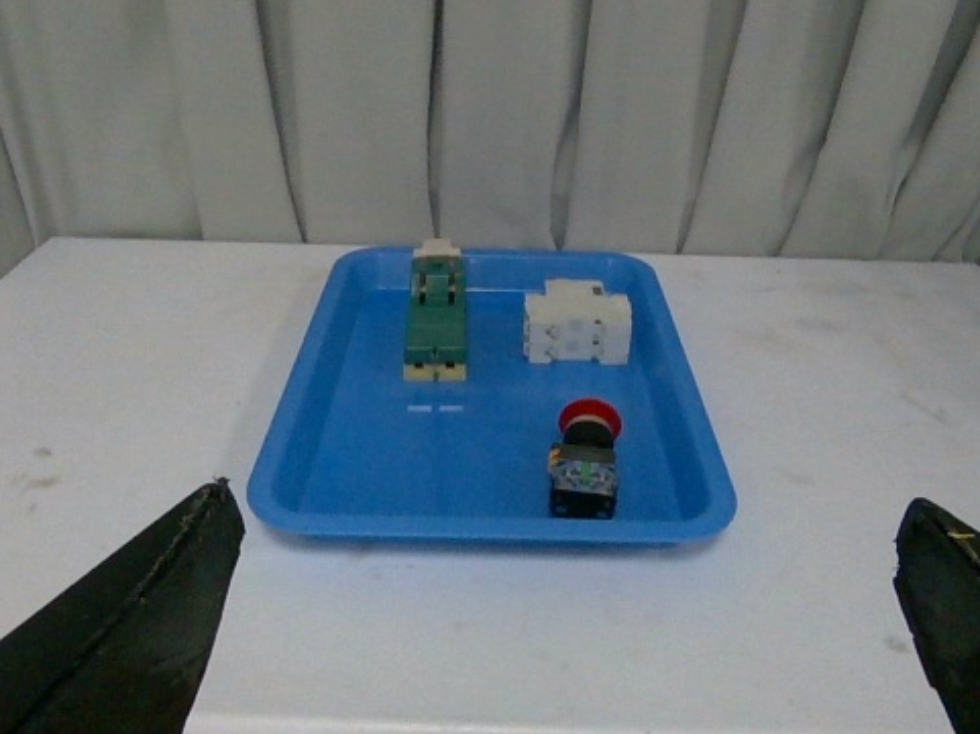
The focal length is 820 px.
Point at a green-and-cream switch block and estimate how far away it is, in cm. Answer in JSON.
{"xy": [437, 317], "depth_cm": 59.0}
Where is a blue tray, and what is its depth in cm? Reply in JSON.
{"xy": [361, 472], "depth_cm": 49.4}
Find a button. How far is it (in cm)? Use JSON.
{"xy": [583, 459], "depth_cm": 45.2}
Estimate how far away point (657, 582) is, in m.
0.427
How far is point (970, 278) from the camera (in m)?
0.732
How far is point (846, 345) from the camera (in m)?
0.629
